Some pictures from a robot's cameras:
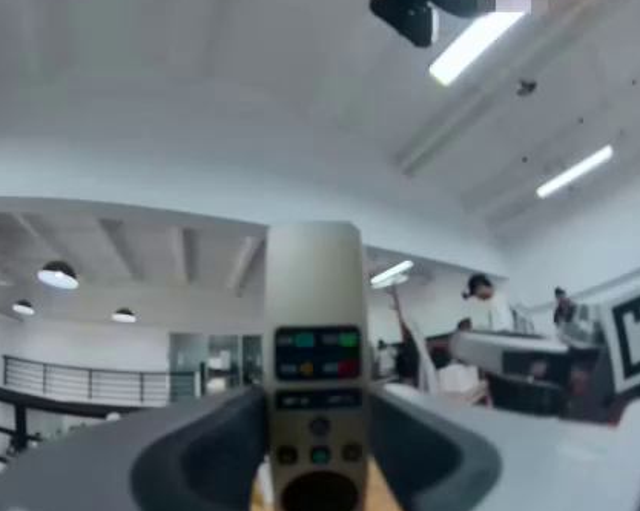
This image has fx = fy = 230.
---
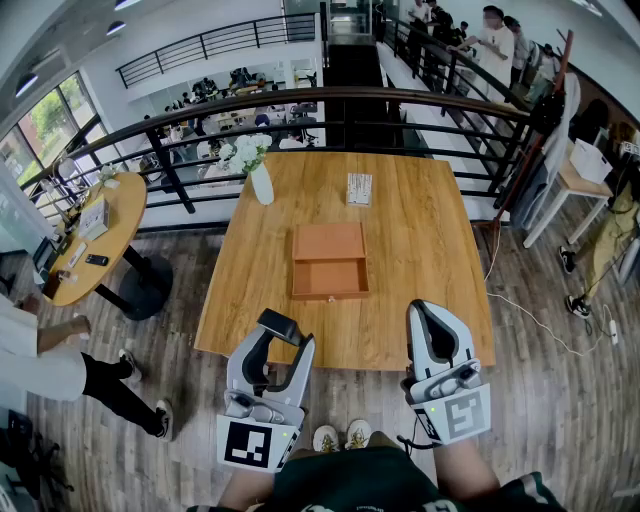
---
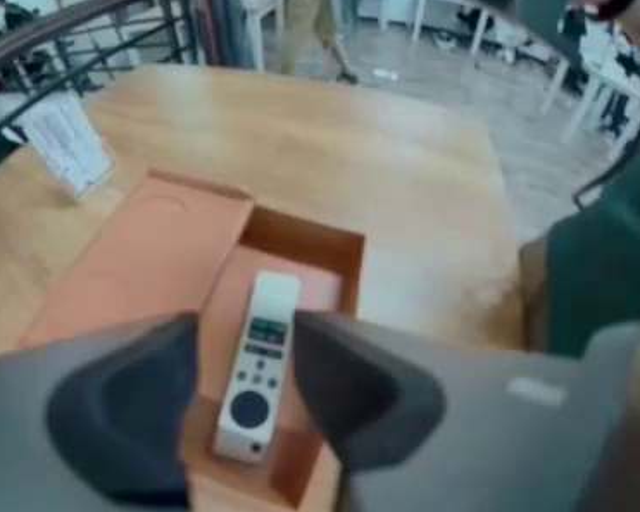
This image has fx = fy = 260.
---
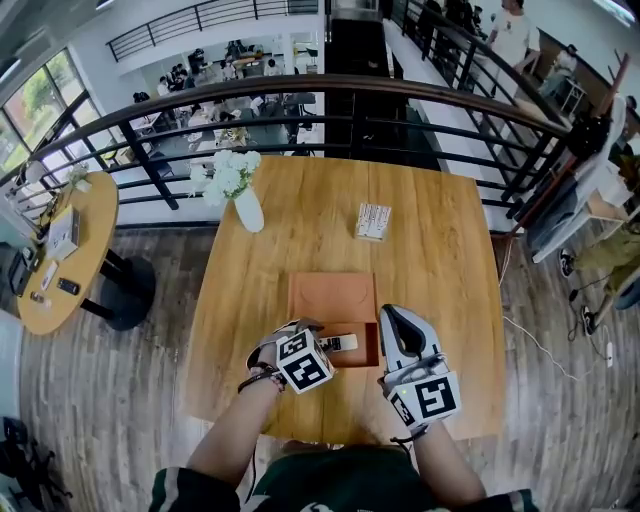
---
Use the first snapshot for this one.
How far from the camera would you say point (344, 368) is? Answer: 0.09 m
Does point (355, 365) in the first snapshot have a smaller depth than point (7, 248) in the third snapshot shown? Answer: yes
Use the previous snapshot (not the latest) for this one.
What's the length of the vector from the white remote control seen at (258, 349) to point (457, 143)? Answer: 0.48 m
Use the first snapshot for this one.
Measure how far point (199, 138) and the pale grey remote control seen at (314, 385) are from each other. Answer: 2.06 m
